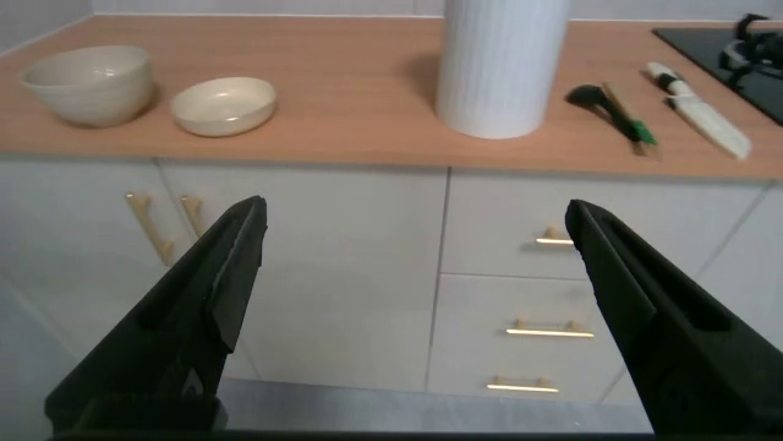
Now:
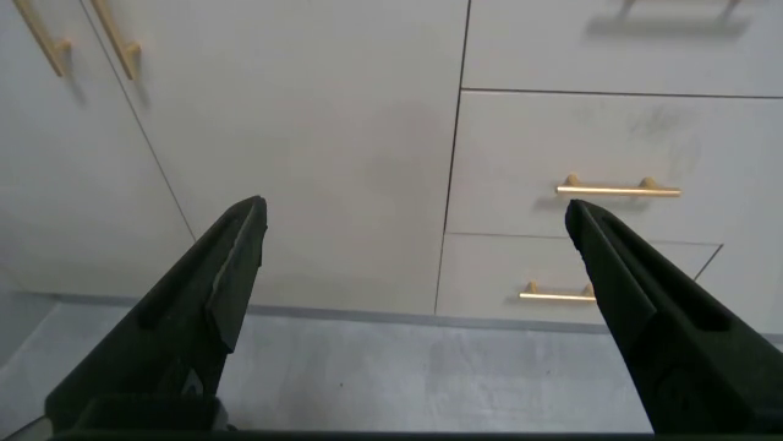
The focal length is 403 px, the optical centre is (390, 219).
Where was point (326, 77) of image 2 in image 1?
[346, 266]
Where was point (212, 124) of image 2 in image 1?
[265, 284]
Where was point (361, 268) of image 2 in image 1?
[369, 363]
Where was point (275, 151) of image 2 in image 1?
[309, 299]
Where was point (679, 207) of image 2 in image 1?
[601, 338]
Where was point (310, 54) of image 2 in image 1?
[336, 255]
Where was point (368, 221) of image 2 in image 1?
[375, 337]
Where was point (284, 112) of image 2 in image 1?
[317, 280]
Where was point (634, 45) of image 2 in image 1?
[553, 260]
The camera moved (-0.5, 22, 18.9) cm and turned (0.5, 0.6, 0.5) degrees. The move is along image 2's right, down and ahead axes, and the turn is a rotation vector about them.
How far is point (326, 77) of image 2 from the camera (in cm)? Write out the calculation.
Match in image 1: (346, 266)
Lens distortion: small
Without the rotation = (346, 266) rotated by (-0.5, -0.6, -0.5) degrees = (342, 270)
Parallax in y = 270 - 77 = 193 px
Pixels from centre = 270 - 219 = 51 px
Depth = (focal length · move down - pixels from centre · move ahead) / parallax = (403 · 22 - 51 · 18.9) / 193 = (8866 - 963.9) / 193 = 7902.1 / 193 = 40.9 cm
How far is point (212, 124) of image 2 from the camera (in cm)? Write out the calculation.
Match in image 1: (265, 284)
Lens distortion: small
Without the rotation = (265, 284) rotated by (-0.5, -0.6, -0.5) degrees = (261, 289)
Parallax in y = 289 - 124 = 165 px
Pixels from centre = 289 - 219 = 70 px
Depth = (focal length · move down - pixels from centre · move ahead) / parallax = (403 · 22 - 70 · 18.9) / 165 = (8866 - 1323) / 165 = 7543 / 165 = 45.7 cm
